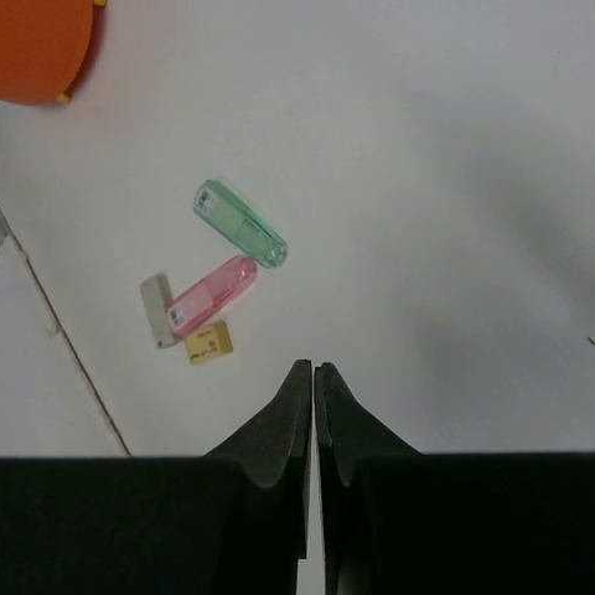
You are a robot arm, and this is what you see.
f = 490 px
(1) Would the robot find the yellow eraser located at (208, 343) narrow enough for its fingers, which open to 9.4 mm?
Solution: No
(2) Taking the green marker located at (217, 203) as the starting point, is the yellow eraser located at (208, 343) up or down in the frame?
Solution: Down
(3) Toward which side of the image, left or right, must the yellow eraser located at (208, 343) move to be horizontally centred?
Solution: Right
